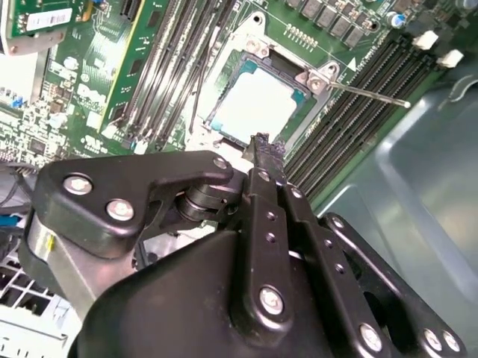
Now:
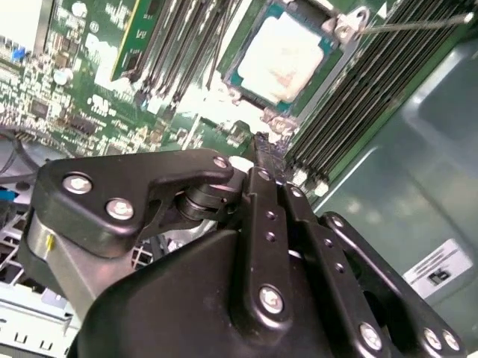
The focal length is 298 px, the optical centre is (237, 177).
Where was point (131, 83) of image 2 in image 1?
[119, 128]
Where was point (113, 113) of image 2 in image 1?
[105, 151]
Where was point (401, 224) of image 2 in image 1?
hidden
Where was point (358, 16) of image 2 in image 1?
[329, 68]
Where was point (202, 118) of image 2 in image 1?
hidden
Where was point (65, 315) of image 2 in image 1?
[61, 335]
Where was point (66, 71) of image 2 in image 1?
[61, 115]
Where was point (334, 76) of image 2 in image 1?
[309, 121]
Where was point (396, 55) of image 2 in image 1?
[366, 103]
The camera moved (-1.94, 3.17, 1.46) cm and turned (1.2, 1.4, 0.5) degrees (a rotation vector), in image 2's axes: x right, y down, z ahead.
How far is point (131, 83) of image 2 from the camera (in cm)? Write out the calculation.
Same point in image 1: (119, 128)
Lens distortion: small
With the camera's turn undone = (119, 128) rotated by (-1.2, -1.4, -0.5) degrees = (110, 135)
Shift in y = 135 - 83 = 52 px
Pixels from centre = 135 - 177 = -42 px
Depth = (focal length · move down - pixels from centre · move ahead) / shift = (298 · 3.17 - (-42) · 1.46) / 52 = (944.66 - (-61.32)) / 52 = 1005.98 / 52 = 19.3 cm
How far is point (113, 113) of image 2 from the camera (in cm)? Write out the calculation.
Same point in image 1: (105, 151)
Lens distortion: small
With the camera's turn undone = (105, 151) rotated by (-1.2, -1.4, -0.5) degrees = (96, 158)
Shift in y = 158 - 113 = 45 px
Pixels from centre = 158 - 177 = -19 px
Depth = (focal length · move down - pixels from centre · move ahead) / shift = (298 · 3.17 - (-19) · 1.46) / 45 = (944.66 - (-27.74)) / 45 = 972.4 / 45 = 21.6 cm
